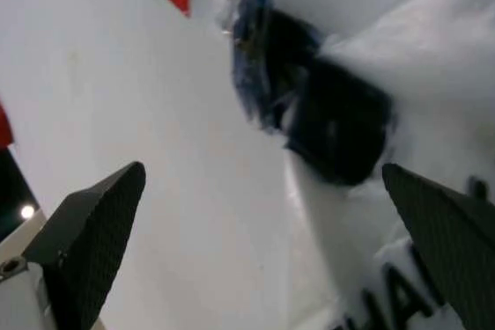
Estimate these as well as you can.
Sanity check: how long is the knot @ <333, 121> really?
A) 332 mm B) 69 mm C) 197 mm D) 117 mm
D
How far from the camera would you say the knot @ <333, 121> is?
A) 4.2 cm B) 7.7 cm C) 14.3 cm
C
